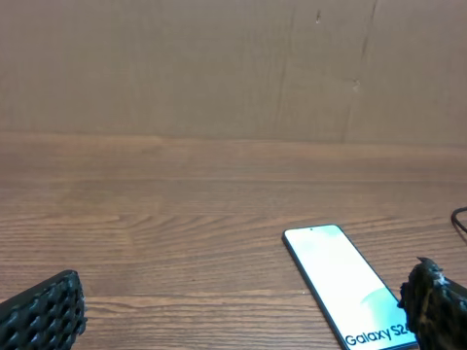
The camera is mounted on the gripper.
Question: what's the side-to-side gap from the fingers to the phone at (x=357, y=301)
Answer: right 4.5 in

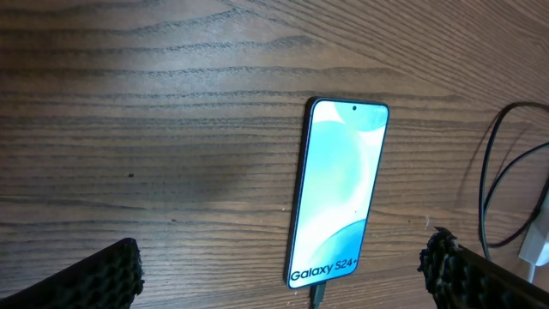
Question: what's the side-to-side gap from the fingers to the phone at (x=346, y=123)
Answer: right 2.1 in

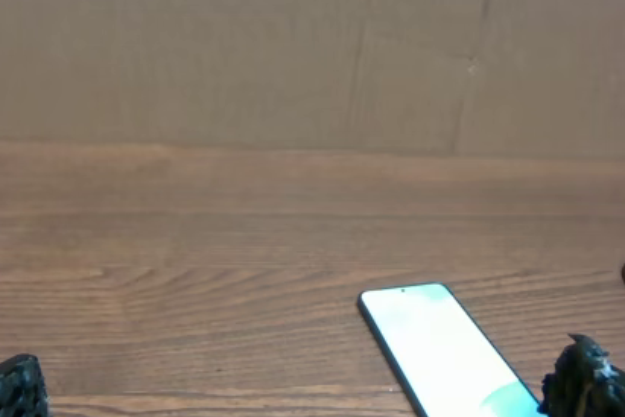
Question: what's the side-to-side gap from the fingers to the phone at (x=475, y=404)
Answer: right 4.5 in

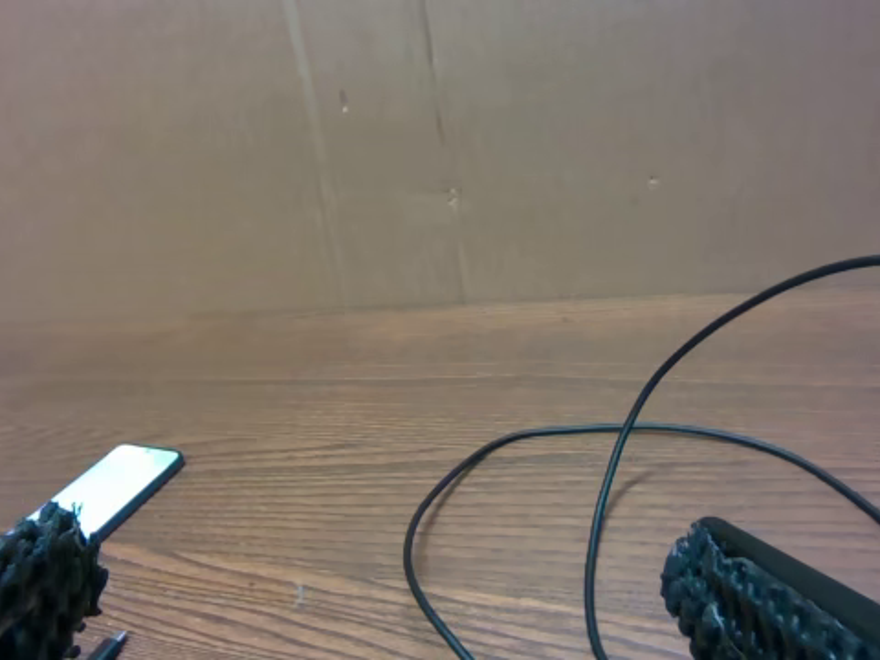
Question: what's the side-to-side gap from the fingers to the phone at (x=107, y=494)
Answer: left 8.5 in

